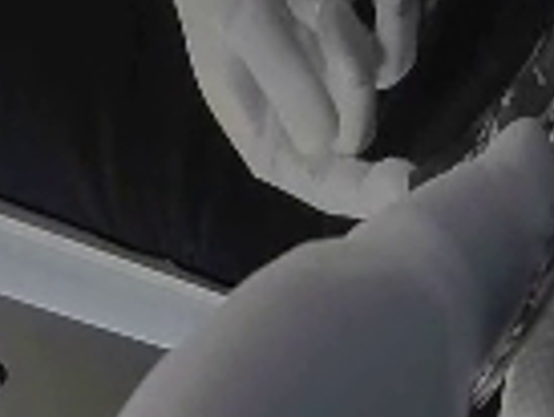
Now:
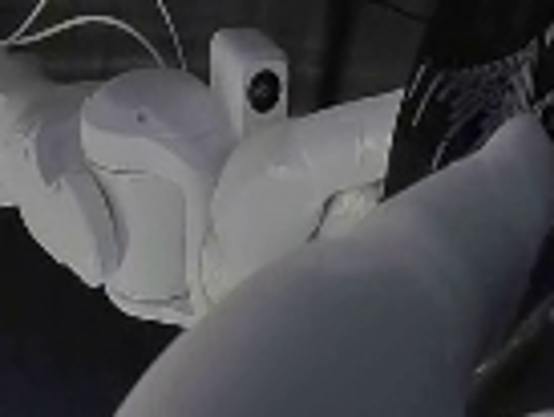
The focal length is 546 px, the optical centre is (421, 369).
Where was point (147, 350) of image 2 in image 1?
[98, 105]
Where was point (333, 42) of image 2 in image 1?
out of view
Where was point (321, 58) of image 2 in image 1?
out of view
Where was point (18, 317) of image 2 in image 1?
out of view
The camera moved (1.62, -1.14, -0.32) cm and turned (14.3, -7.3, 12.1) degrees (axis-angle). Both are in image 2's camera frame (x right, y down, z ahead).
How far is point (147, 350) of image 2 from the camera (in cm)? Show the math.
In image 1: (98, 105)
Lens distortion: too large to triangulate
Estimated depth: about 136.6 cm
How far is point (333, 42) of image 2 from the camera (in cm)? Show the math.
In image 1: out of view, so can't triangulate
Estimated depth: about 106.8 cm
